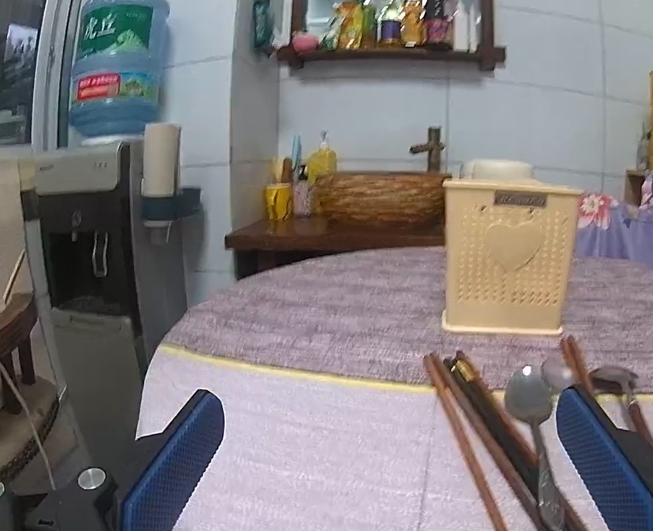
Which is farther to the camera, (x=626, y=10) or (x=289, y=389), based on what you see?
(x=626, y=10)

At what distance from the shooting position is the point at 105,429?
1.02 metres

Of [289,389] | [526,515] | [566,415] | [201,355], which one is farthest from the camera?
[201,355]

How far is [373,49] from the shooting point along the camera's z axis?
1218 mm

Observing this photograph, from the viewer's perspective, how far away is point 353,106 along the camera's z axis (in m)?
1.36

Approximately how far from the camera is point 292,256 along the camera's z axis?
1.08 meters

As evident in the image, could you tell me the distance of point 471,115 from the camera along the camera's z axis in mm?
1291

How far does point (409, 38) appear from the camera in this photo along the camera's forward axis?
1195 mm

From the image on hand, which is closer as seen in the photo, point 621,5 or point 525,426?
point 525,426

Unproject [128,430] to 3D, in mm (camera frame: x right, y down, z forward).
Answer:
(-569, 447, 1002)

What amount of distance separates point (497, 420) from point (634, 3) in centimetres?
171.4

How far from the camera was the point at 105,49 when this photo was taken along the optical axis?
32.15 inches

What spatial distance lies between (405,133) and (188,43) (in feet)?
2.53

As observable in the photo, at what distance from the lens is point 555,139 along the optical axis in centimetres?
124.7

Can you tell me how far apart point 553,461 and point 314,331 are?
0.28 meters

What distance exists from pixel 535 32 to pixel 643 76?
0.47m

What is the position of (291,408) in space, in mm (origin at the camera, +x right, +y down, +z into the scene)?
(-28, 106, 299)

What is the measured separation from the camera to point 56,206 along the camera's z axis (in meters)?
0.89

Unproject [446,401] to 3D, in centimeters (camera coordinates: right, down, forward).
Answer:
(8.8, 10.2, 29.0)

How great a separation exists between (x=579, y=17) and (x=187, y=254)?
1567 mm

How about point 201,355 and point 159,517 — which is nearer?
point 159,517

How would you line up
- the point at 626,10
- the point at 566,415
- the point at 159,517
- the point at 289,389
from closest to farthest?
the point at 159,517, the point at 566,415, the point at 289,389, the point at 626,10

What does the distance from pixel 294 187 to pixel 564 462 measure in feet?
3.92
